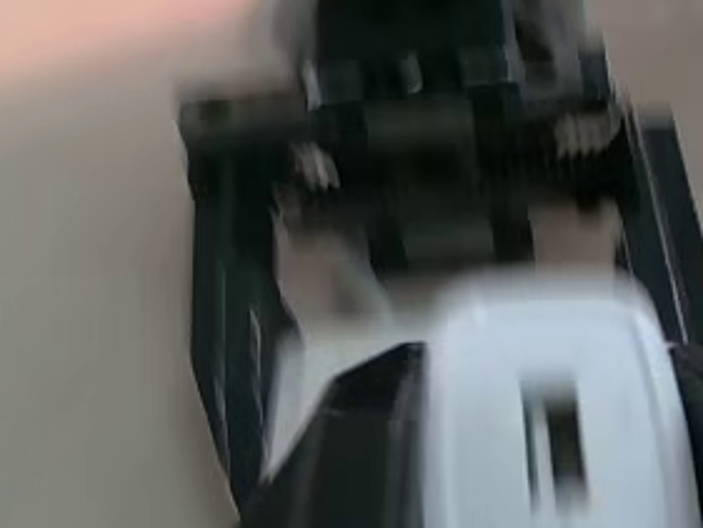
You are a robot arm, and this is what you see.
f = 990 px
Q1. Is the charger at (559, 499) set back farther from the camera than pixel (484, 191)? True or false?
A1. false

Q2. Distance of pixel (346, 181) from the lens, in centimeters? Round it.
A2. I'd estimate 17 cm.

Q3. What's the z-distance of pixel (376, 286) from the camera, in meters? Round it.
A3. Pixel (376, 286) sits about 0.18 m away.

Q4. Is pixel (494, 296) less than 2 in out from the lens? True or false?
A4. false

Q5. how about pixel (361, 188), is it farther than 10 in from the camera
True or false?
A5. false

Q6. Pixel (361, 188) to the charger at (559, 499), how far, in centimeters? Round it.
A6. That's roughly 10 cm.

